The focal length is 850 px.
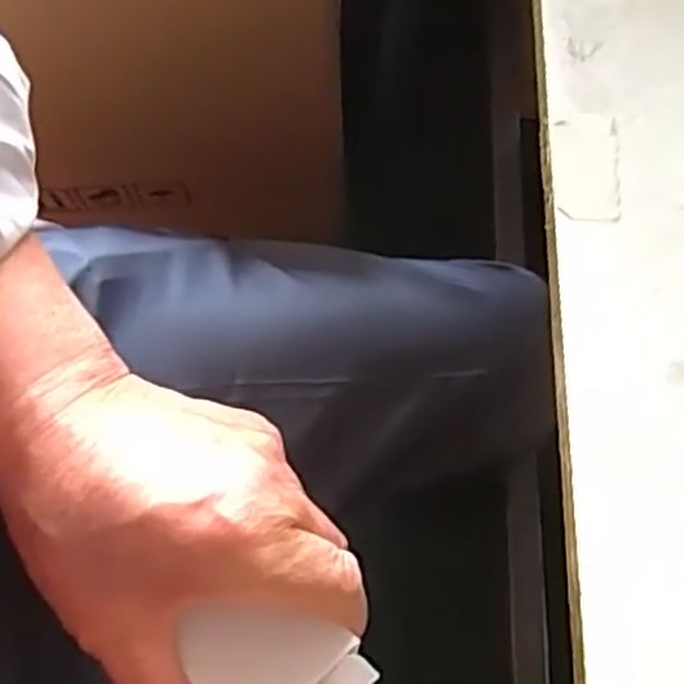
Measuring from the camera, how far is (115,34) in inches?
21.80

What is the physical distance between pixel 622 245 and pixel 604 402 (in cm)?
5.9

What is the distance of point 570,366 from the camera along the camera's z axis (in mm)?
295

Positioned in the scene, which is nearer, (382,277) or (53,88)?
(382,277)

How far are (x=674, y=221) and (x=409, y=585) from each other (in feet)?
1.699

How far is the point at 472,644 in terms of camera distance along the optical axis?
2.370 feet

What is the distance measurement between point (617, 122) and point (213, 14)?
0.314 meters

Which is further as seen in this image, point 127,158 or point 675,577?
point 127,158

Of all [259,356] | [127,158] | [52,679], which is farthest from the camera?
[127,158]

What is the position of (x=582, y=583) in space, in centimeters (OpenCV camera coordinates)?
(7.8, 7.9, 27.6)

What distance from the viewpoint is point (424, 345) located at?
45.8 centimetres

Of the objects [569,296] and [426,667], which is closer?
[569,296]

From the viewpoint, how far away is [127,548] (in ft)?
0.897

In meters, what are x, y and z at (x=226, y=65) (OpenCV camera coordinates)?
(-0.077, -0.186, 0.576)

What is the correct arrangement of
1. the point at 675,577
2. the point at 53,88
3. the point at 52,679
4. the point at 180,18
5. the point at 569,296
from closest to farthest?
the point at 675,577 → the point at 569,296 → the point at 52,679 → the point at 180,18 → the point at 53,88

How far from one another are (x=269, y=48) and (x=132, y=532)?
385 mm

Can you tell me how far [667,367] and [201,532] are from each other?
165 mm

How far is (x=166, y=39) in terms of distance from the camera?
558 mm

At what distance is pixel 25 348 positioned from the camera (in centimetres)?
28.8

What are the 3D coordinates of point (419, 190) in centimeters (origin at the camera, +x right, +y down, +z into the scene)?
(10.8, -21.1, 118.0)

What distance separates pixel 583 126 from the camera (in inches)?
12.54

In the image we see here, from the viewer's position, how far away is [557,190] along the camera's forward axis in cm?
31.1

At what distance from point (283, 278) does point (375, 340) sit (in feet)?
0.197
